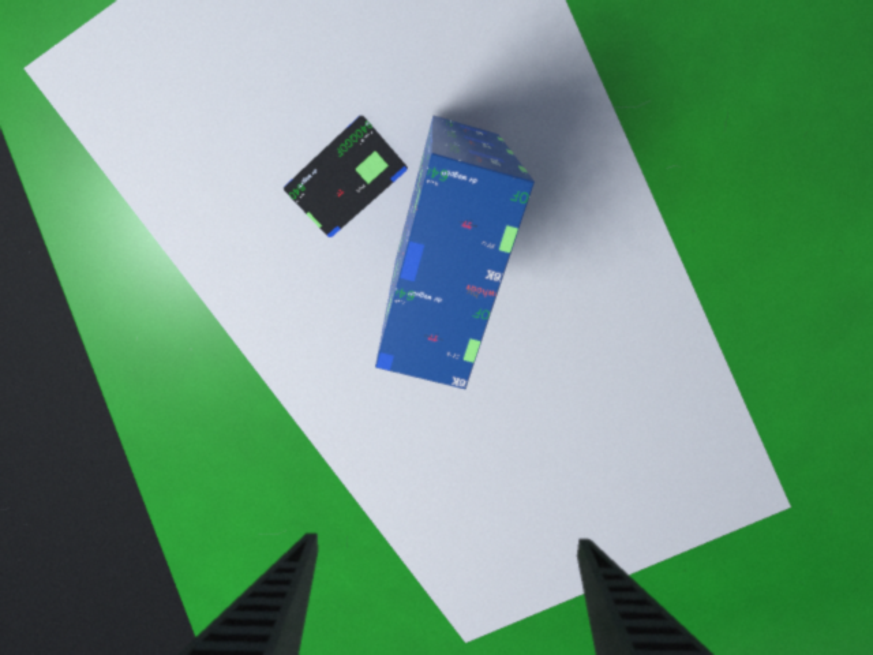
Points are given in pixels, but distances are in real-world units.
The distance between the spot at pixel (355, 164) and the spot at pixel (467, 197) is 21.0 cm.
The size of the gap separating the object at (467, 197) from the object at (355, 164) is 0.8 cm.
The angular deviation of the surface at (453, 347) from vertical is 90°.
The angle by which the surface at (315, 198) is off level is 0°.
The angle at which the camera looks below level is 67°.
